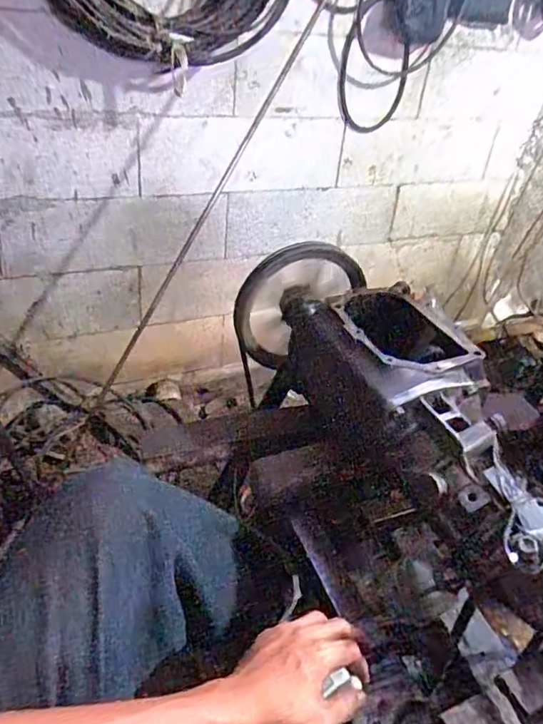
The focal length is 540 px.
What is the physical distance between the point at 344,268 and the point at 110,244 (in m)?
0.802

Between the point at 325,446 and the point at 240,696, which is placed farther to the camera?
the point at 325,446

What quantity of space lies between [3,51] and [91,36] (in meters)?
0.212

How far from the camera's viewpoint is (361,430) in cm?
69.1

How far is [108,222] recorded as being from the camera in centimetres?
139.2

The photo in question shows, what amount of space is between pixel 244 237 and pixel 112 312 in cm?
44.4

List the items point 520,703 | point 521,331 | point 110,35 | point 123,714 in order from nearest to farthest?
point 123,714
point 520,703
point 110,35
point 521,331

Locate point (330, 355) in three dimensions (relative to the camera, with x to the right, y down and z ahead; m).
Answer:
(0.082, -0.010, 0.748)

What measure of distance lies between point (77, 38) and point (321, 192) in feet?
2.405

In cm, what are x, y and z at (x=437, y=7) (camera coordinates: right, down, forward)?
(42.1, -89.8, 133.1)

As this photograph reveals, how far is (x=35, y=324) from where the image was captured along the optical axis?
4.955 feet

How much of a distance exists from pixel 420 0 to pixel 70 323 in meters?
1.244

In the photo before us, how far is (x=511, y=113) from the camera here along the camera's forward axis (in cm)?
169.5

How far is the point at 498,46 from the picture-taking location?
151.1 cm

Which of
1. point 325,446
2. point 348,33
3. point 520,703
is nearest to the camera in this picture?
point 520,703

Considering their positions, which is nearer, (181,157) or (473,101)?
(181,157)

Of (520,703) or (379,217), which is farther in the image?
(379,217)

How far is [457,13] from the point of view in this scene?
1.374 meters

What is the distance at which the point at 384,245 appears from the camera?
5.910ft

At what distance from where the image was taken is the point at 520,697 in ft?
1.511

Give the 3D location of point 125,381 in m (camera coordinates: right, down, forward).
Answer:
(-0.477, 0.061, 1.769)

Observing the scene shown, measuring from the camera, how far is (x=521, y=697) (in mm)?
460

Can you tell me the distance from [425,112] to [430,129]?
6.7 centimetres
